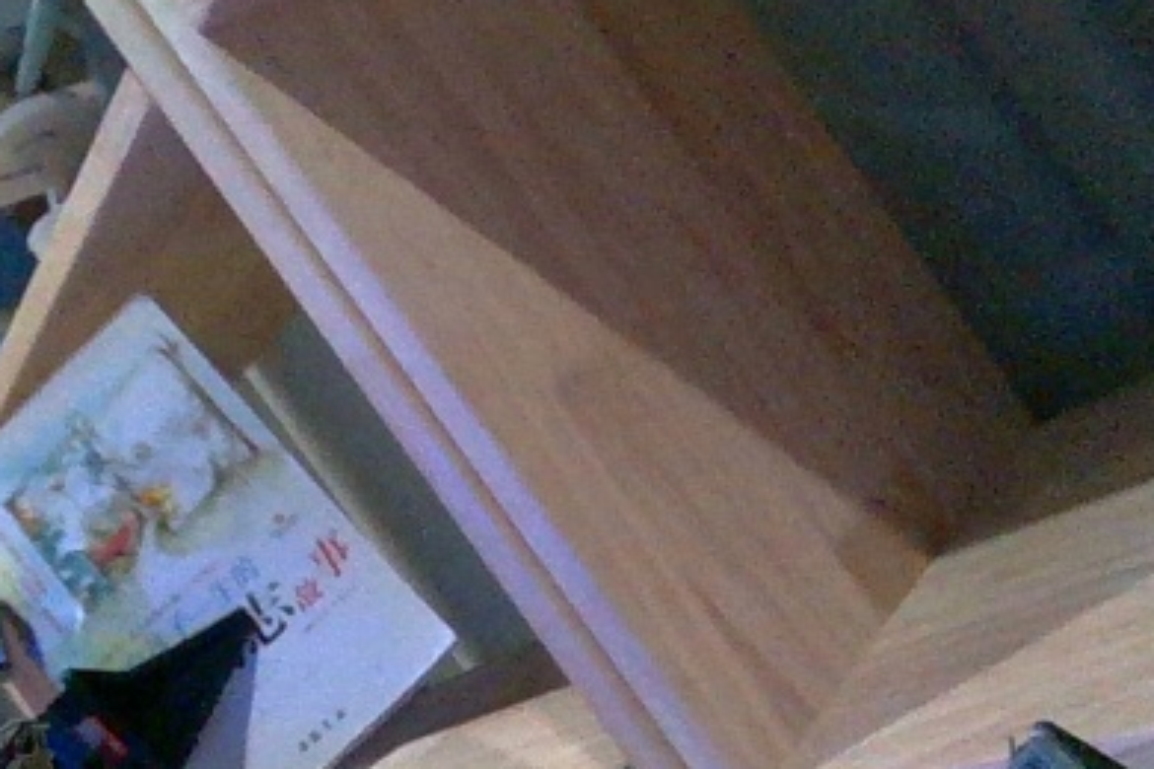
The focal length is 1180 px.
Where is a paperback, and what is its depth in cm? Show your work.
Pixel: (193, 560)
Edges: (25, 409), (347, 747)
Size in the image = √((347 − 25)² + (747 − 409)²) = 467 px
Real size ≈ 20.6 cm
Depth = focal length × real size ÷ size in the image = 1180 × 20.6 ÷ 467 = 52.1 cm
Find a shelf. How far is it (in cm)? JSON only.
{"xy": [457, 368], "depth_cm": 38.2}
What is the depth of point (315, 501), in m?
0.488
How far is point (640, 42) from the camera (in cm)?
50.1
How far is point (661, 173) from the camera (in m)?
0.479
